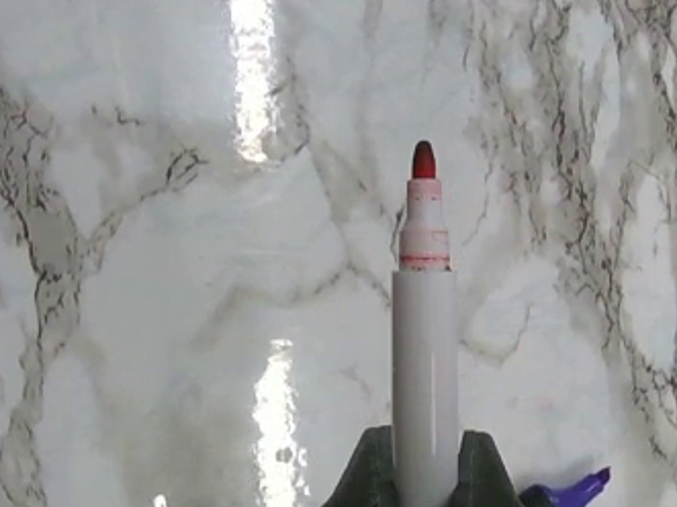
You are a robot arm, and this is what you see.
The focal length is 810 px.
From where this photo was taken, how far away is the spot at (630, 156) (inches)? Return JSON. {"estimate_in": 11.4}
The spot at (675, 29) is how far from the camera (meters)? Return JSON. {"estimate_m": 0.295}
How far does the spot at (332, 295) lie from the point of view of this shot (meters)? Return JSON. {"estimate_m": 0.263}
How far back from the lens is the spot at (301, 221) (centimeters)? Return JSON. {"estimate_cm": 26.1}
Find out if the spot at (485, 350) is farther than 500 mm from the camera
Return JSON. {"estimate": false}
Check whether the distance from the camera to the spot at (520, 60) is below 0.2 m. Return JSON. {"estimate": false}
